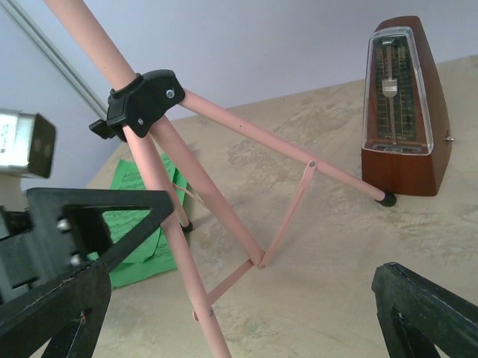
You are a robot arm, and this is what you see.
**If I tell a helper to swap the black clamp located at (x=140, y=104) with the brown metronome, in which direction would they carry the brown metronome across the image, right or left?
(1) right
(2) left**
2

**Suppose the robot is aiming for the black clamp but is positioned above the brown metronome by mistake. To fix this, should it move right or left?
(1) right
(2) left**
2

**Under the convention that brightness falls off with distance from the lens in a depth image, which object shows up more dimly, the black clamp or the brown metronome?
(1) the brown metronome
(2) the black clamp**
1

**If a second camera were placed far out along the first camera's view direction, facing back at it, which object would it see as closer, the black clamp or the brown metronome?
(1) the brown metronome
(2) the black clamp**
1

